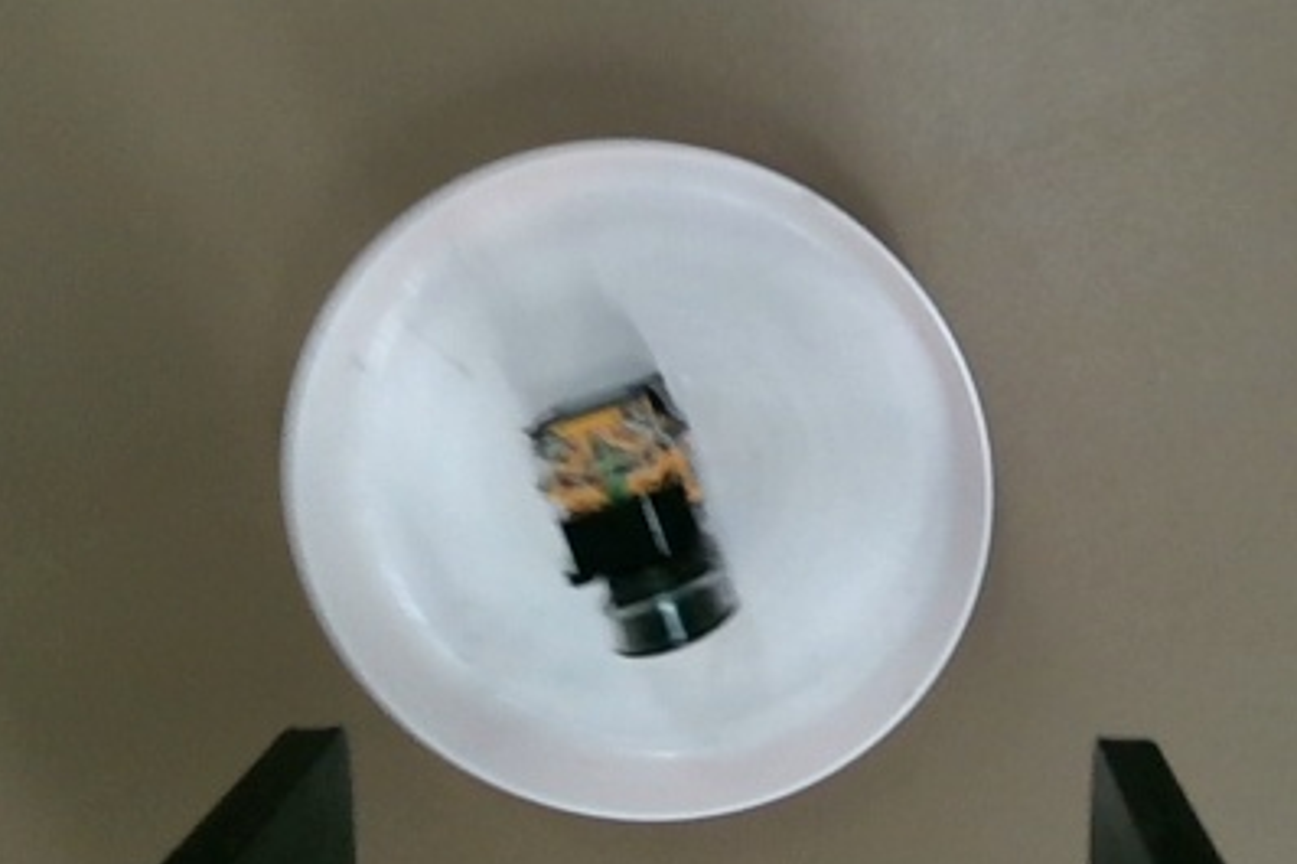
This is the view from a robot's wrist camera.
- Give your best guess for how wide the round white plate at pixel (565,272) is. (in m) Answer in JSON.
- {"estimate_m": 0.186}
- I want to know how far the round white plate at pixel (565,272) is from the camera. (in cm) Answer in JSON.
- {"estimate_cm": 33.0}
